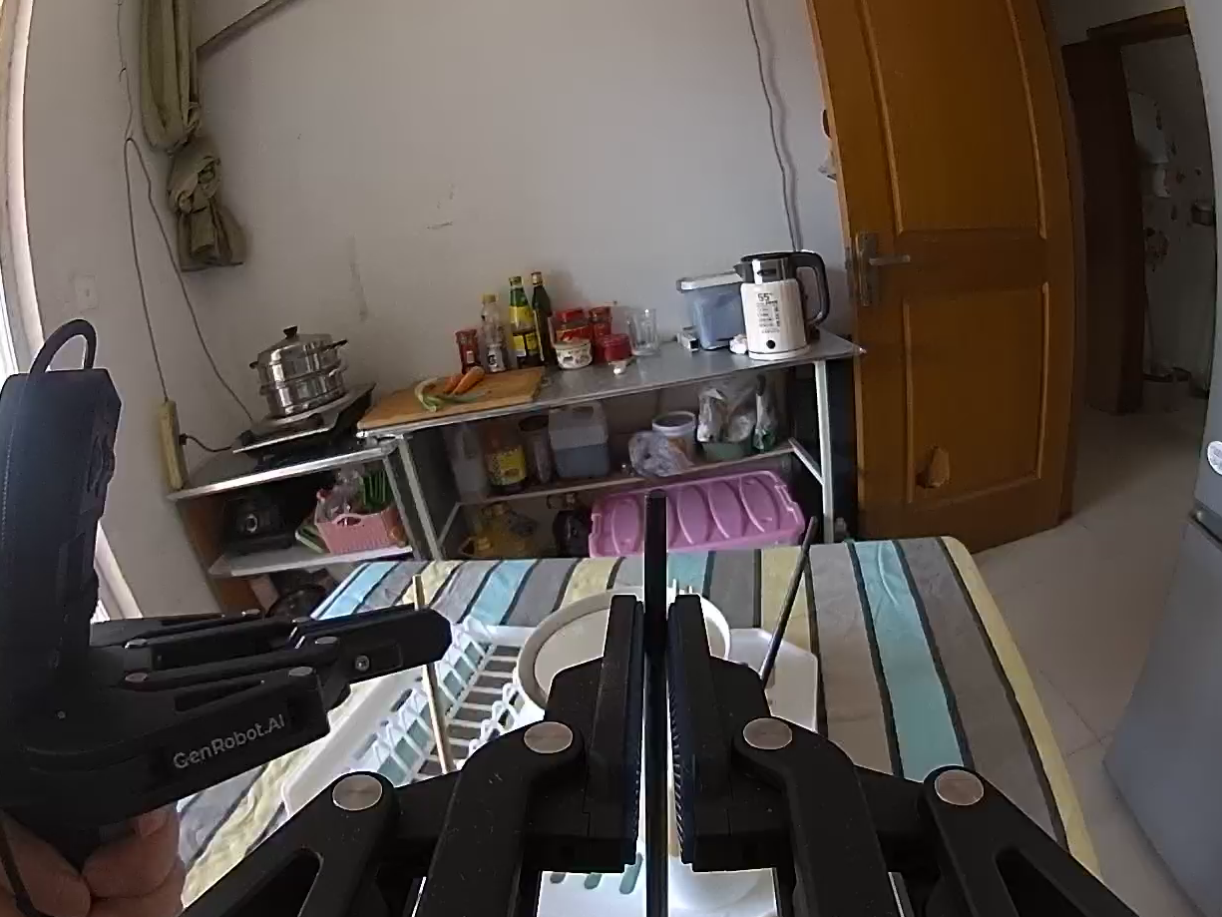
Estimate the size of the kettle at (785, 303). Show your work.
Real span: about 24.0 cm
Endpoints: (777, 251), (793, 355)
Span in the image = sqrt((793 - 777)^2 + (355 - 251)^2) = 105 px
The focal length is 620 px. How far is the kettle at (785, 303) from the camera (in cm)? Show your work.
Depth = focal length * real span / span in the image = 620 * 24.0 / 105 = 141.7 cm
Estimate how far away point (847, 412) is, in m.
1.575
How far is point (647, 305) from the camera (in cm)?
174.4
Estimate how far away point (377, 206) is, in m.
1.591
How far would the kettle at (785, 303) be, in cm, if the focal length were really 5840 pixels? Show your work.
Depth = focal length * real span / span in the image = 5840 * 24.0 / 105 = 1334.9 cm
